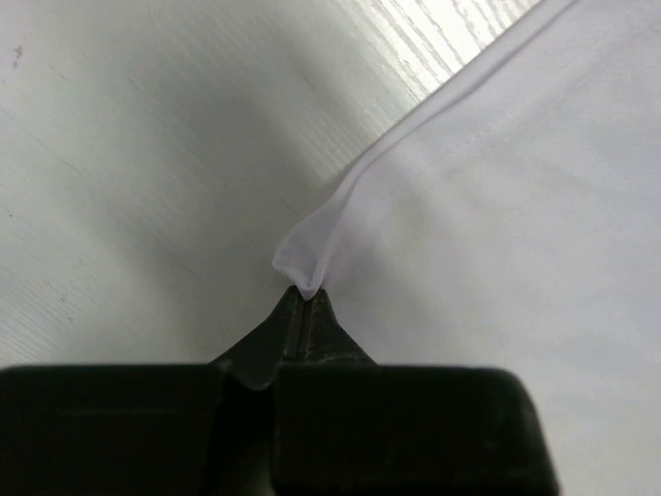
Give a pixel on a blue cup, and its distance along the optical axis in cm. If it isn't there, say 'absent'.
absent

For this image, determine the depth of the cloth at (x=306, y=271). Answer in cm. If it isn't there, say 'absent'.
About 14.8 cm

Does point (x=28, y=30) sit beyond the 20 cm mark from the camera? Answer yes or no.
No

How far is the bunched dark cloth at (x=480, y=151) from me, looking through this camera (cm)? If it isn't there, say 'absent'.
absent

